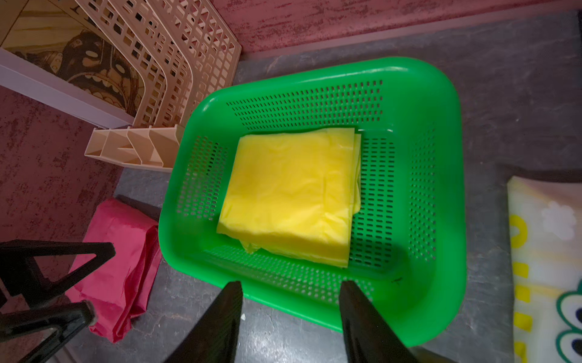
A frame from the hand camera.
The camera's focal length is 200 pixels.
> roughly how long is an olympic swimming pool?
an olympic swimming pool is 50 metres long.
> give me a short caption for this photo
a folded yellow item in a green basket
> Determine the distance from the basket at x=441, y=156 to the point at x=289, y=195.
193 millimetres
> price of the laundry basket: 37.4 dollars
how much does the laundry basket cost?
it costs 37.4 dollars.
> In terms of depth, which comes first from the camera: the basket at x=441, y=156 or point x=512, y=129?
the basket at x=441, y=156
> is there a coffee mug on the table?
no, there's no coffee mug in view.
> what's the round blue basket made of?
it's green, not blue, and looks like plastic
